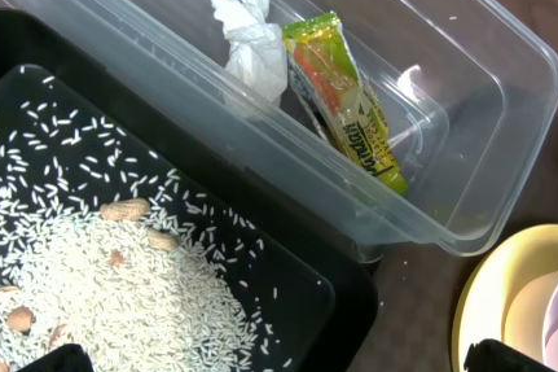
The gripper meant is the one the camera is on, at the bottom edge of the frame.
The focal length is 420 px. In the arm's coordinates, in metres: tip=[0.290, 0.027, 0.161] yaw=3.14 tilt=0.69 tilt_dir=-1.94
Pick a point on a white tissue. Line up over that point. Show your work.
White tissue: at (256, 65)
Going straight down, the gripper lands at: (194, 319)
Offset right in the picture ≈ 0.028 m
Offset up in the picture ≈ 0.149 m
Picture right, in the arm's axes = (cos(yaw), sin(yaw)) = (cos(3.14), sin(3.14)) = (-1.000, 0.002)
Picture up, in the arm's axes = (-sin(yaw), cos(yaw)) = (-0.002, -1.000)
Move = offset right × picture right + offset up × picture up = 0.028 × (-1.000, 0.002) + 0.149 × (-0.002, -1.000) = (-0.028, -0.149) m
New position = tip + move = (0.290, 0.027) + (-0.028, -0.149) = (0.262, -0.122) m
Length of the move = √((-0.028)² + (-0.149)²) = 0.152 m
Lined up before moving (within 0.02 m)? 0.152 ≥ 0.02, so no
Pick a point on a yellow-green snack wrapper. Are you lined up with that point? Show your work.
Yellow-green snack wrapper: at (332, 87)
Going straight down, the gripper lands at: (194, 319)
Offset right in the picture ≈ 0.081 m
Offset up in the picture ≈ 0.148 m
Picture right, in the arm's axes = (cos(yaw), sin(yaw)) = (cos(3.14), sin(3.14)) = (-1.000, 0.002)
Picture up, in the arm's axes = (-sin(yaw), cos(yaw)) = (-0.002, -1.000)
Move = offset right × picture right + offset up × picture up = 0.081 × (-1.000, 0.002) + 0.148 × (-0.002, -1.000) = (-0.081, -0.148) m
New position = tip + move = (0.290, 0.027) + (-0.081, -0.148) = (0.209, -0.121) m
Length of the move = √((-0.081)² + (-0.148)²) = 0.169 m
Lined up (within 0.02 m)? 0.169 ≥ 0.02, so no
